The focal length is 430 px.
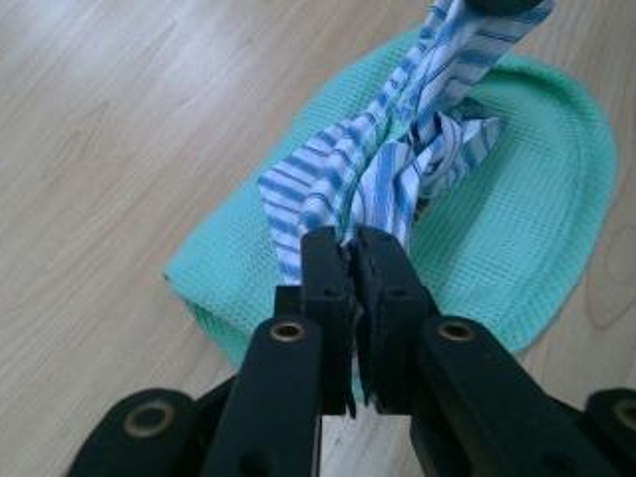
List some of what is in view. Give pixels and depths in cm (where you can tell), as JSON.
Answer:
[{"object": "green cloth", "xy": [515, 217], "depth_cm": 17.8}, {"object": "striped cloth", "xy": [356, 187]}]

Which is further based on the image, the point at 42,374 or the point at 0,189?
the point at 0,189

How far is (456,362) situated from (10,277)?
0.24 meters

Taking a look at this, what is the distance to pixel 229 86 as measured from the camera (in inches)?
9.65

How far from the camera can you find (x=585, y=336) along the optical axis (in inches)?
6.18

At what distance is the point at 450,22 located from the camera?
0.398 ft

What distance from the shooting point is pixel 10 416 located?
0.18 metres

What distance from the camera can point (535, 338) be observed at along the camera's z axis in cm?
16.0

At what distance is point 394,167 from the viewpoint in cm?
10.0

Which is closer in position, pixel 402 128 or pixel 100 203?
pixel 402 128

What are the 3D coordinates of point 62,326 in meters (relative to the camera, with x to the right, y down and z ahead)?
(-0.121, 0.042, 0.198)

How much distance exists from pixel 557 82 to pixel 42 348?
264 mm

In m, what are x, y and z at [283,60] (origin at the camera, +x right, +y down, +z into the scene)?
(-0.020, -0.102, 0.246)

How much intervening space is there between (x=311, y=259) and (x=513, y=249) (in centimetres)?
11.7

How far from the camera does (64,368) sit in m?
0.19

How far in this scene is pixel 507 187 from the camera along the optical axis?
0.18 m

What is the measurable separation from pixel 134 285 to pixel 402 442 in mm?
136

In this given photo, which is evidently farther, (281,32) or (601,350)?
(281,32)
